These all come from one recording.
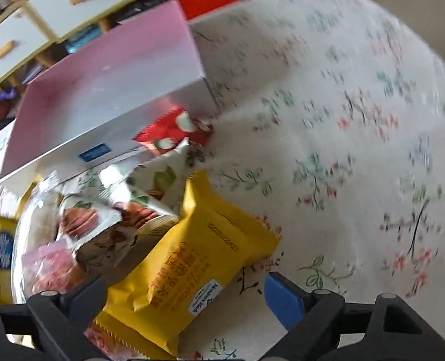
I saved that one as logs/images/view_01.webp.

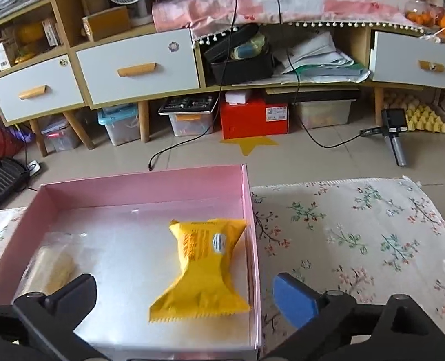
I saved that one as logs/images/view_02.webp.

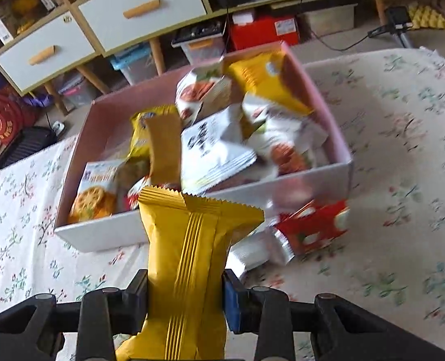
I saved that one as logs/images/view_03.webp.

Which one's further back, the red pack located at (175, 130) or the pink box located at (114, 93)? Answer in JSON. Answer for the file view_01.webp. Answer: {"result": "pink box"}
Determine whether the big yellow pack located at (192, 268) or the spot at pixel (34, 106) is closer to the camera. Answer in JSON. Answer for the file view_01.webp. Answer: {"result": "big yellow pack located at (192, 268)"}
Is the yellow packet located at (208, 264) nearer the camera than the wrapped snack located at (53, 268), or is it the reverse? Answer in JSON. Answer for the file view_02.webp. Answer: {"result": "yellow packet"}
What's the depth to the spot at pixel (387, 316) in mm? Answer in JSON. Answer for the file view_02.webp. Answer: {"result_mm": 71}
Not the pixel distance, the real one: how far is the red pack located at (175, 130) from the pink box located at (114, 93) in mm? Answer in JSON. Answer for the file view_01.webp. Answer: {"result_mm": 176}
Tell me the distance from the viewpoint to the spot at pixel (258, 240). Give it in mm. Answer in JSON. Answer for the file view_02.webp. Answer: {"result_mm": 297}
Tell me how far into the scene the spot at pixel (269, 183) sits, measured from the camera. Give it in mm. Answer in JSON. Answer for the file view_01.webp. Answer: {"result_mm": 224}
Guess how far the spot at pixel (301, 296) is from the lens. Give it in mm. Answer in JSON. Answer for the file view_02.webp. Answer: {"result_mm": 104}
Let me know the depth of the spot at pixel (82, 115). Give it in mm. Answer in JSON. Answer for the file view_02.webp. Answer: {"result_mm": 1034}
